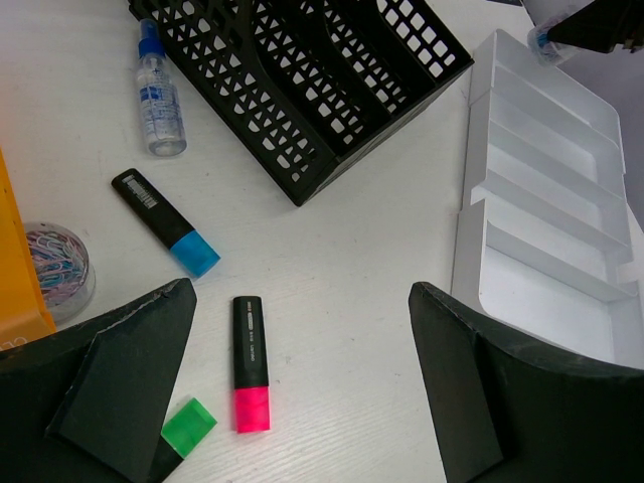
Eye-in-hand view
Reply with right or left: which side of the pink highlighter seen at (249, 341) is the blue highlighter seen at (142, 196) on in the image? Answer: left
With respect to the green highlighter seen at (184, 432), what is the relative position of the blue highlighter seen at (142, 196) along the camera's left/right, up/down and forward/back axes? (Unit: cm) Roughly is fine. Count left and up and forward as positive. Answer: 5, 17, 4
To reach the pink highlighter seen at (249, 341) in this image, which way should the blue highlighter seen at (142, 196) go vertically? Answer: down
